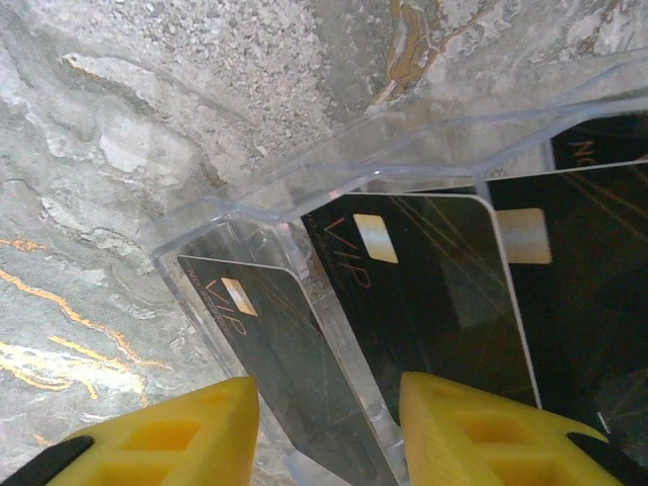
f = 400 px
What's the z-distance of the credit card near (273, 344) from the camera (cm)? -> 10.0 cm
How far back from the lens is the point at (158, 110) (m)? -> 0.104 m
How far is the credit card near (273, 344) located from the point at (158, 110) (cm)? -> 6.8 cm
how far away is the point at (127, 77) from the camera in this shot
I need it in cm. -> 9.9 cm
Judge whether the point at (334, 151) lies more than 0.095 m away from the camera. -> yes
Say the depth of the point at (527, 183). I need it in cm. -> 6.2 cm
